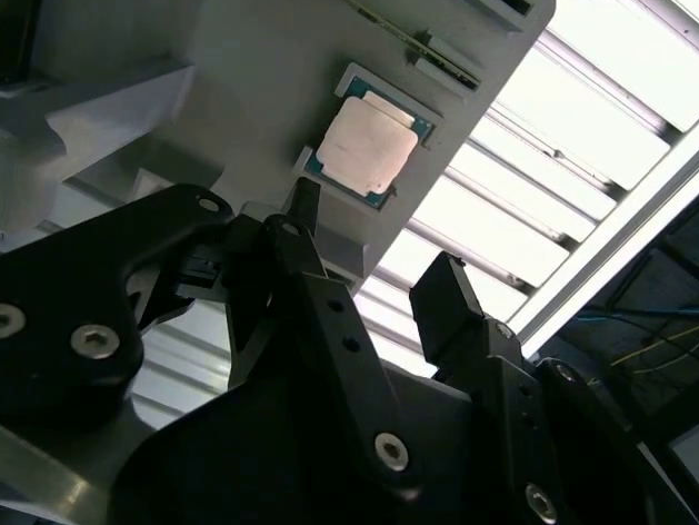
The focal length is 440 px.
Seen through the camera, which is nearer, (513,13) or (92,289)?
(92,289)

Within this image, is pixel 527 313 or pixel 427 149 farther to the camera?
pixel 527 313

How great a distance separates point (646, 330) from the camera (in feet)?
4.334

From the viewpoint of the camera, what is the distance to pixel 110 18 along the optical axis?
0.211 metres

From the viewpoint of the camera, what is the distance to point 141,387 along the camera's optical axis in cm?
34.3

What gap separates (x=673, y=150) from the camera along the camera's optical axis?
0.248 meters

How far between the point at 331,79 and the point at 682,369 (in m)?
1.665

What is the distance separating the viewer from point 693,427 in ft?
3.604

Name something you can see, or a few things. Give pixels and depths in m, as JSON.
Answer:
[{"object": "cpu", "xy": [366, 146], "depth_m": 0.227}]

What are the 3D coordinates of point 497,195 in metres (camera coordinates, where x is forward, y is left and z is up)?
(0.263, -0.088, 0.040)

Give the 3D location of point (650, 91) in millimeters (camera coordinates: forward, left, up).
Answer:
(235, -162, 92)

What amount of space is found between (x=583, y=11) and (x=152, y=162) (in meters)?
0.227

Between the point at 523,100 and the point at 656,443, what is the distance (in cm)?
131.9

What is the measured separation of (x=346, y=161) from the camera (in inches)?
9.10

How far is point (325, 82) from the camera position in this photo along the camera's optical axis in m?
0.226

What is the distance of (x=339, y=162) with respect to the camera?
232mm

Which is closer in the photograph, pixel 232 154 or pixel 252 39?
pixel 252 39

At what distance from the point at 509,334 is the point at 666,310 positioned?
1.477m
